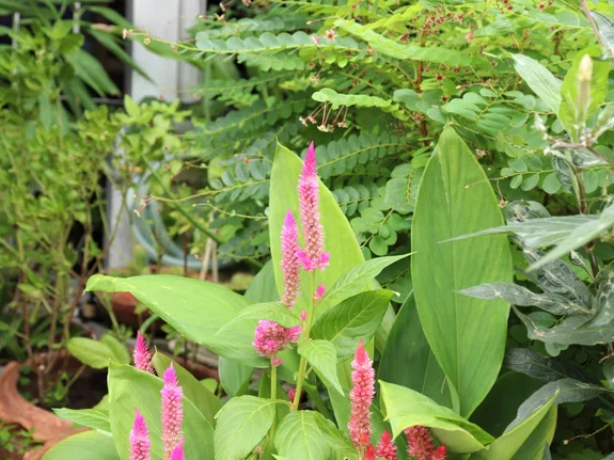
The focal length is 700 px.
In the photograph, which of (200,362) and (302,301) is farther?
(200,362)

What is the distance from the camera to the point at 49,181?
1302 millimetres

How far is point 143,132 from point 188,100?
0.54 m

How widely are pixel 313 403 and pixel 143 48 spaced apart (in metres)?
1.29

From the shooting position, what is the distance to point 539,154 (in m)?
0.72

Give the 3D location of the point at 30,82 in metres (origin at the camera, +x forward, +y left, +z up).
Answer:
(1.36, 0.54, 0.29)

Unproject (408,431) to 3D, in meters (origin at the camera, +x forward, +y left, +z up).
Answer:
(0.61, -0.09, -0.17)

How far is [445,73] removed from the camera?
0.83m

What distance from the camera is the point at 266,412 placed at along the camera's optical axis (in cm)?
60

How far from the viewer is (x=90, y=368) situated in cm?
151

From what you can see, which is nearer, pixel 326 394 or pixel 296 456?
pixel 296 456

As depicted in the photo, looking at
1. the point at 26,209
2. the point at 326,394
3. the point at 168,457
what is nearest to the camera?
the point at 168,457

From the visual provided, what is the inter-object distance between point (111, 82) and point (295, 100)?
94 centimetres

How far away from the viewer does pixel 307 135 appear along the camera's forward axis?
1024mm

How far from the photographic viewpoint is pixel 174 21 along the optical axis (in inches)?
72.6

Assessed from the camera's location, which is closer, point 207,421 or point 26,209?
point 207,421

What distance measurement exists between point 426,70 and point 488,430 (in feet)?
1.39

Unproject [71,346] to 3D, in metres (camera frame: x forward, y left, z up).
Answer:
(1.15, 0.39, -0.19)

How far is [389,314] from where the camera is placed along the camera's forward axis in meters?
0.80

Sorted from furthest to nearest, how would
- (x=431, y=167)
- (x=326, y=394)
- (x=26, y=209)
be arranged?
(x=26, y=209) → (x=326, y=394) → (x=431, y=167)

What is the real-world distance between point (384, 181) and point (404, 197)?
0.15 m

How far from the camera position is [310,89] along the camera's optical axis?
3.48 feet

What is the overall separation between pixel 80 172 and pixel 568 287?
961mm
